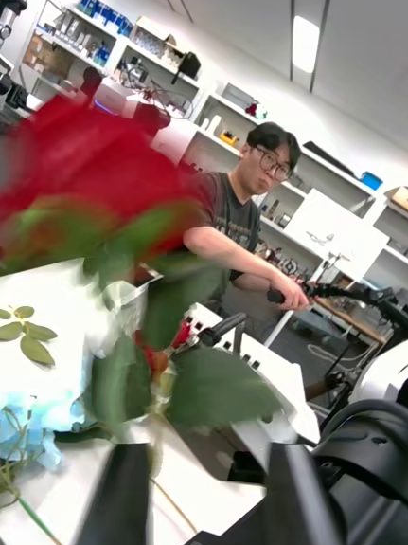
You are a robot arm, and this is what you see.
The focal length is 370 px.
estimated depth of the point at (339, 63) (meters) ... 4.04
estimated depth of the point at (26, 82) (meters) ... 5.41
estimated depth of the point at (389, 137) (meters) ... 5.02
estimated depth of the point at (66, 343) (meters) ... 0.63
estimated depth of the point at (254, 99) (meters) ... 5.14
